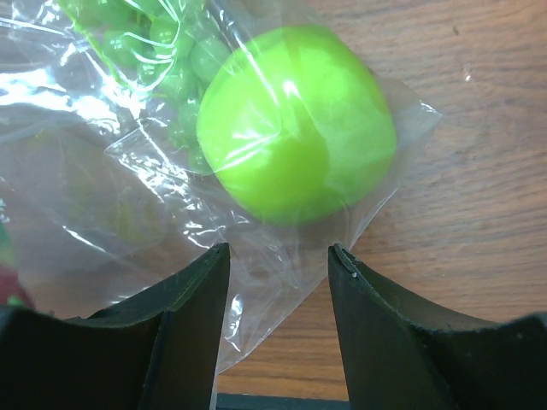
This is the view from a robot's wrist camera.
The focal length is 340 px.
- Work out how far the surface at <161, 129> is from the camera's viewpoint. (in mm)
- 191 mm.
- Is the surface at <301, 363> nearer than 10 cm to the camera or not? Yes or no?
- No.
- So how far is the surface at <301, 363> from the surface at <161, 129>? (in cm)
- 17.7 cm.
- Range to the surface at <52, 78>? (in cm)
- 19.1 cm.
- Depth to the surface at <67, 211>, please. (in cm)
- 21.9 cm.
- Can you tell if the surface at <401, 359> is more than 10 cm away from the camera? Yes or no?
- No.
